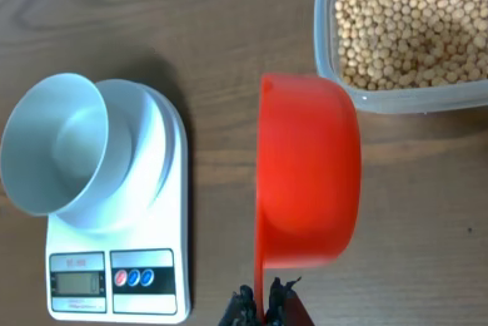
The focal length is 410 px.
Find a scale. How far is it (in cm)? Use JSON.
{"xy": [110, 181], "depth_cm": 32.8}
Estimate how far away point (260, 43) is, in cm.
37.0
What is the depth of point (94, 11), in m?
0.461
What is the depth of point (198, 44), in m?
0.396
